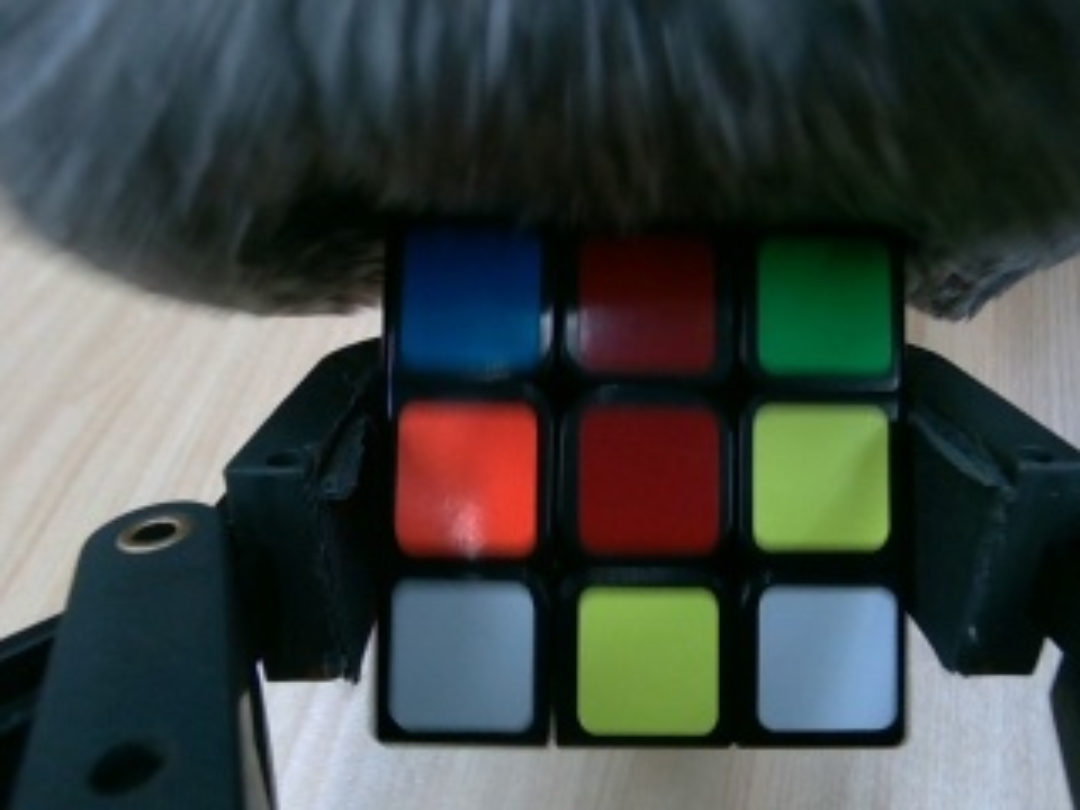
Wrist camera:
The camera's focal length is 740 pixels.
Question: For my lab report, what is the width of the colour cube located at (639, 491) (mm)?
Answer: 58 millimeters

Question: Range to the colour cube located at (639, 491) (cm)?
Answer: 8.3 centimeters

